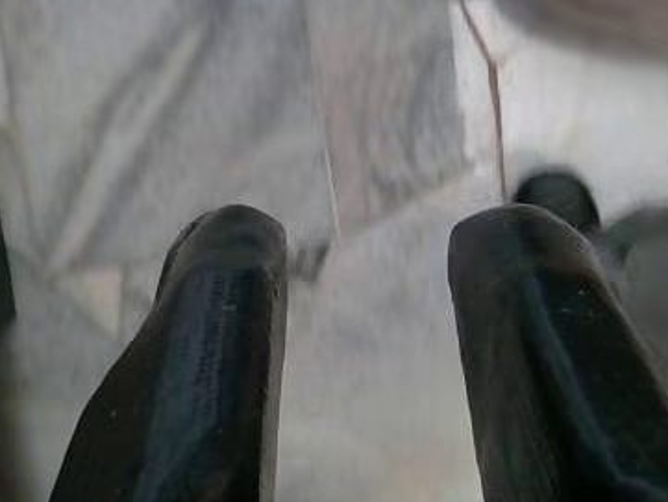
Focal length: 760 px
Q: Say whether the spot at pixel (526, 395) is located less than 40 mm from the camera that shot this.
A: No.
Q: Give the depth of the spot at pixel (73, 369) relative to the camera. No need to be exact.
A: That's 698 mm.
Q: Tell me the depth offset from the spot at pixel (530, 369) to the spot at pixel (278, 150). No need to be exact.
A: The spot at pixel (278, 150) is farther by 568 mm.
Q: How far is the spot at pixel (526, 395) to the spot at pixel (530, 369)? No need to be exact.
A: The distance is about 3 mm.
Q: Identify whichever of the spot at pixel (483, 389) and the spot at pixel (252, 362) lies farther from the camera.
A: The spot at pixel (483, 389) is further.
